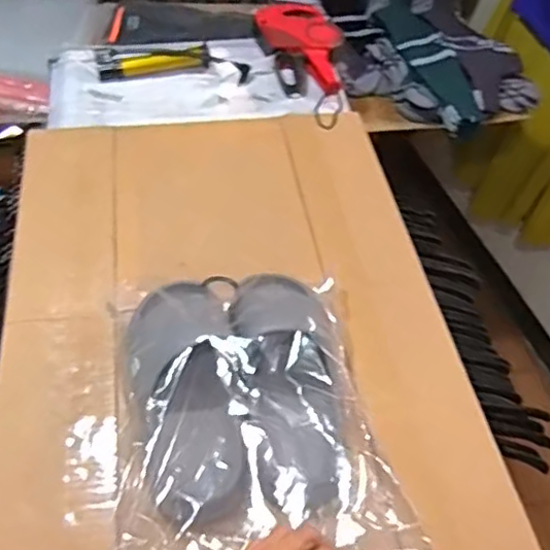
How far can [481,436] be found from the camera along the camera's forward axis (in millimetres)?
655

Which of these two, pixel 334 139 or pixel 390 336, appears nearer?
pixel 390 336

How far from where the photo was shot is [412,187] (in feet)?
7.132

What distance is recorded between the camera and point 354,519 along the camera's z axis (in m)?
0.572

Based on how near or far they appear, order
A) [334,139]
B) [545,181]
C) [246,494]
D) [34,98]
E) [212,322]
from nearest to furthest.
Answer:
[246,494], [212,322], [334,139], [34,98], [545,181]

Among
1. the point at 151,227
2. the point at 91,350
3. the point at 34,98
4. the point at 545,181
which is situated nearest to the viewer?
the point at 91,350

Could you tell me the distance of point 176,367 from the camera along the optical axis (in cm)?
60.2

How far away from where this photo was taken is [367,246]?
809 mm

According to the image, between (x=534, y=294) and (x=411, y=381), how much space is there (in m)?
1.322

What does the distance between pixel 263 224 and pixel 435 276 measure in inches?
18.31

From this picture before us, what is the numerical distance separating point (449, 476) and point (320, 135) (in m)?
0.546

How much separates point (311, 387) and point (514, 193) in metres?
1.300

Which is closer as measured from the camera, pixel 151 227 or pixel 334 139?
pixel 151 227

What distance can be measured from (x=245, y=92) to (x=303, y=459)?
66.9 cm

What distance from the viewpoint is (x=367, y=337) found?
74.1 centimetres

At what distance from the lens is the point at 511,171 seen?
1730 mm

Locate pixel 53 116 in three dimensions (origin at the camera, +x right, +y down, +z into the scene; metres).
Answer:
(-0.351, -0.249, 1.012)

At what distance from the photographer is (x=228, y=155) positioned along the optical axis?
946 millimetres

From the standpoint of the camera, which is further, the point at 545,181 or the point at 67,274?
the point at 545,181

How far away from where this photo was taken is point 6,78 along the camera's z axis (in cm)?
108.3

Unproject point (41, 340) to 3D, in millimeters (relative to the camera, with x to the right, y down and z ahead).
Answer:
(-265, 74, 713)

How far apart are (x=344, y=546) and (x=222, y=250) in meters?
0.395

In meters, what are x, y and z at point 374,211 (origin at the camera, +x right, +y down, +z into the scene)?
(0.130, -0.082, 0.849)
